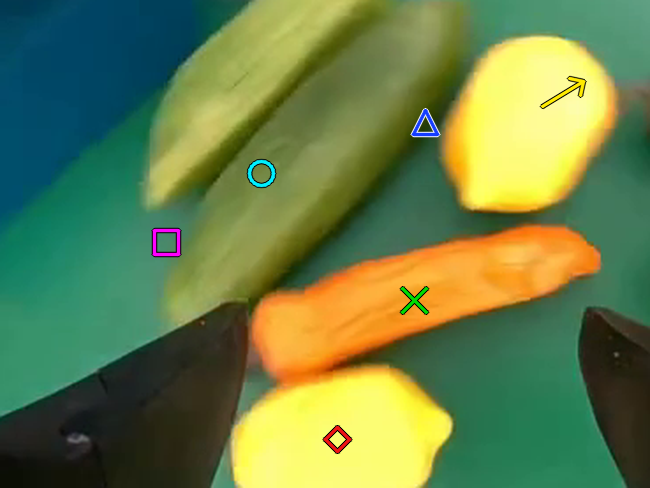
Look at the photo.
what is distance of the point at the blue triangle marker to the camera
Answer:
20.9 centimeters
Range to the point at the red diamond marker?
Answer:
16.5 centimeters
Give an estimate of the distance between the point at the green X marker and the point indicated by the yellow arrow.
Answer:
8.6 centimeters
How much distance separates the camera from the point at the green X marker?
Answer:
17.8 centimeters
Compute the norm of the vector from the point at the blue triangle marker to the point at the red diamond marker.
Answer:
11.5 centimeters
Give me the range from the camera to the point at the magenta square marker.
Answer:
23.2 centimeters
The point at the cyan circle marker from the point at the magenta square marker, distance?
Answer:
5.9 centimeters
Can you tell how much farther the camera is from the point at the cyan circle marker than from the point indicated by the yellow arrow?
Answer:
2.8 centimeters
